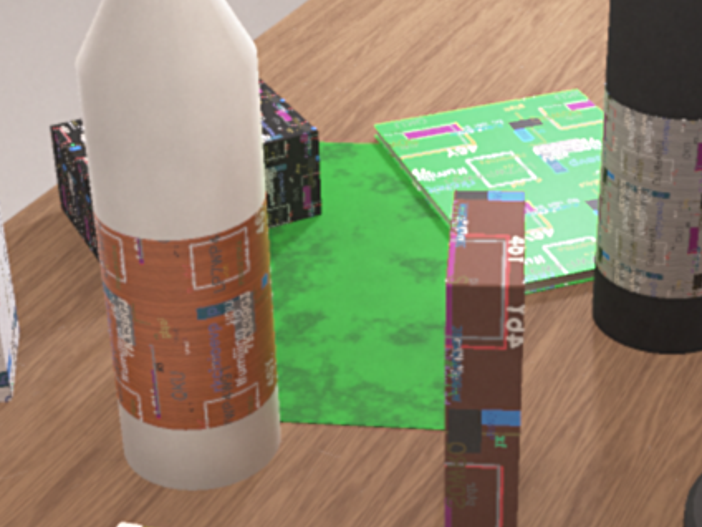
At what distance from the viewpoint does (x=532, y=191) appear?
1112 millimetres

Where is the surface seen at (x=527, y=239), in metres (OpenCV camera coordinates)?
(0.117, -0.016, 1.055)

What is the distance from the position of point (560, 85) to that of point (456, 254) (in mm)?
580

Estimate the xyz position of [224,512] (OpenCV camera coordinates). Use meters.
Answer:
(-0.067, 0.131, 0.840)

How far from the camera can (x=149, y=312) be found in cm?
80.0

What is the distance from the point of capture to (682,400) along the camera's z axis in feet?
3.00

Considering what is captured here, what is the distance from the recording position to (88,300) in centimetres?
102.4

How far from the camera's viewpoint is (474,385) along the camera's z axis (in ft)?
2.43

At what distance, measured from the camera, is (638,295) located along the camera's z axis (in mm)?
940

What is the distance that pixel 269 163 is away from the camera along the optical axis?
1.07m

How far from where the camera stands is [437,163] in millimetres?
1153

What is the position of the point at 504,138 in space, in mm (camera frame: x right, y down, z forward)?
(114, -93, 1184)

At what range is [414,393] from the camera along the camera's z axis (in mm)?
925
